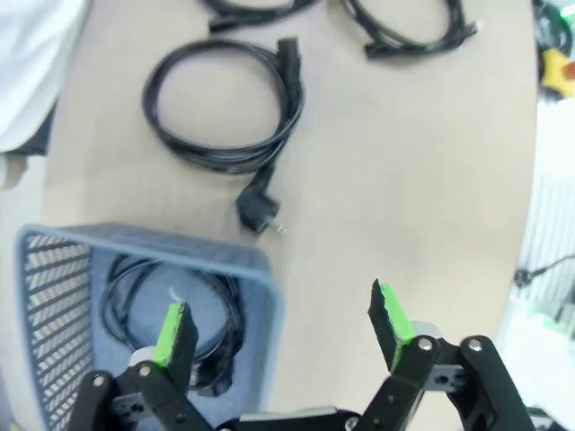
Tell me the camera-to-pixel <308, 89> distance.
Roughly 31.6 cm
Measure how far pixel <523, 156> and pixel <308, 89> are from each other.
Roughly 28.1 cm
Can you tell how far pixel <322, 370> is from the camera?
Roughly 34.8 cm
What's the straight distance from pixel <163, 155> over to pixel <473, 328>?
Roughly 41.6 cm
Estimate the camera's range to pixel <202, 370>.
Roughly 31.9 cm
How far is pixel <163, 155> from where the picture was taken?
Roughly 31.9 cm
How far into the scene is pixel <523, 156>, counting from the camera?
Roughly 33.0 cm
